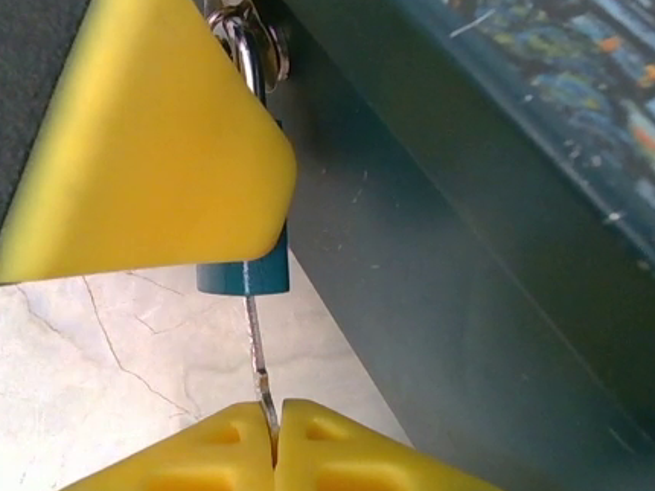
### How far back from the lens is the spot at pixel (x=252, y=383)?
5.7 inches

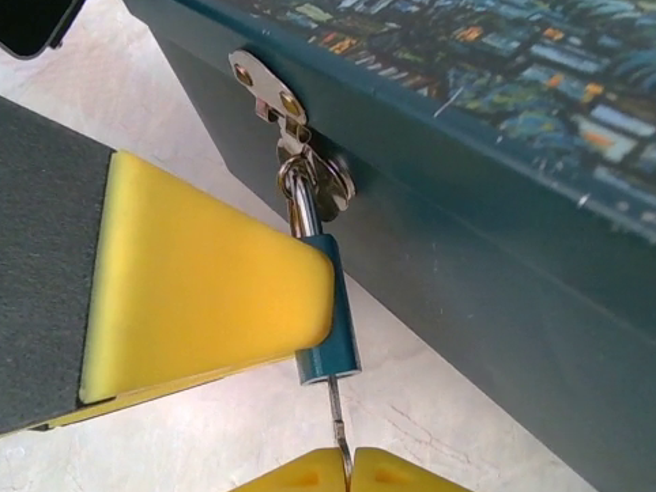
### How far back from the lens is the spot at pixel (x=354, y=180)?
3.9 inches

